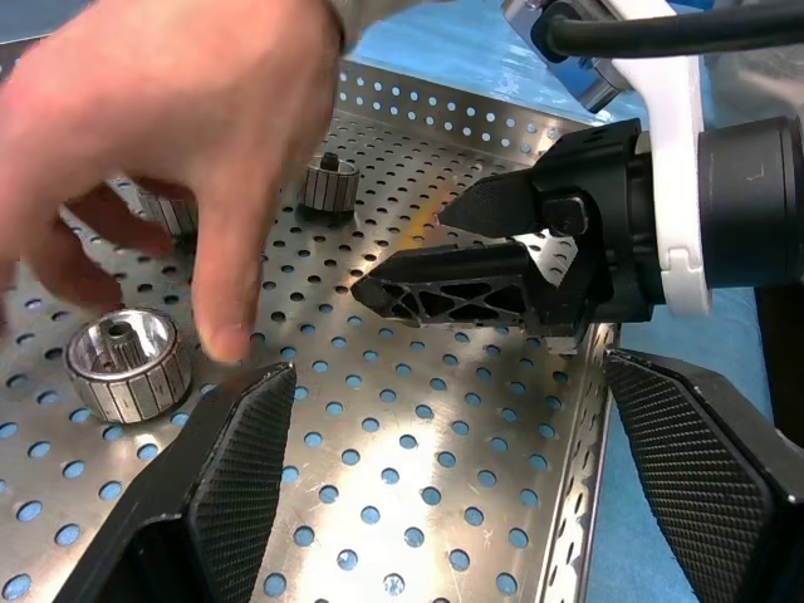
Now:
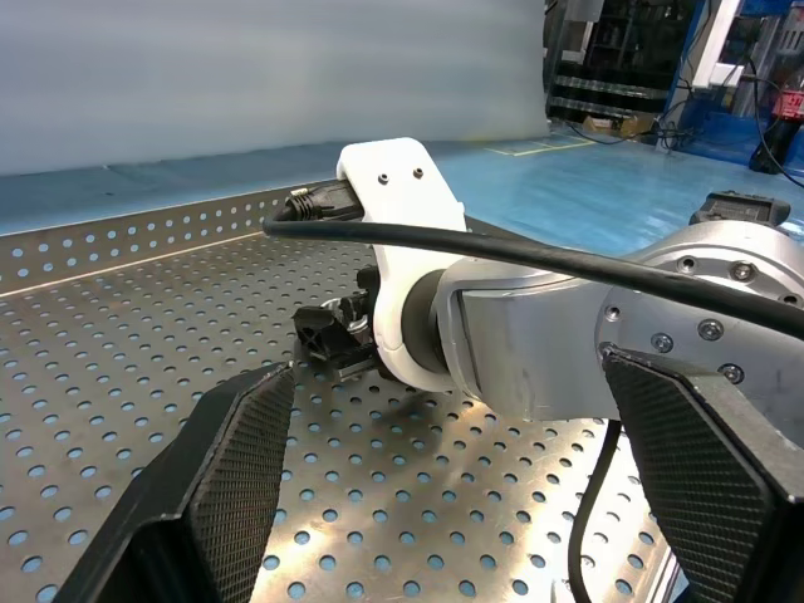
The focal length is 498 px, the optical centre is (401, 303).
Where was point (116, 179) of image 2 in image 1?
out of view
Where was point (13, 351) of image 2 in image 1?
out of view
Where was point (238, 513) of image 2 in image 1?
on the gripper
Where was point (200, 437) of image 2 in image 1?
on the gripper
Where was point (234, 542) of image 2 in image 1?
on the gripper
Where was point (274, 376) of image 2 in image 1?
on the gripper
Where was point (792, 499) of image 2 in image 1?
on the gripper
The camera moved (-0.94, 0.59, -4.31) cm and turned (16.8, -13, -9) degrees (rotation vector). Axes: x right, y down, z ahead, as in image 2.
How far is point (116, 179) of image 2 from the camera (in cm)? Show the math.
In image 1: out of view, so can't triangulate
Depth ≈ 58.3 cm
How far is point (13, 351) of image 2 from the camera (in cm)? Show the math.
In image 1: out of view, so can't triangulate
Depth ≈ 30.2 cm
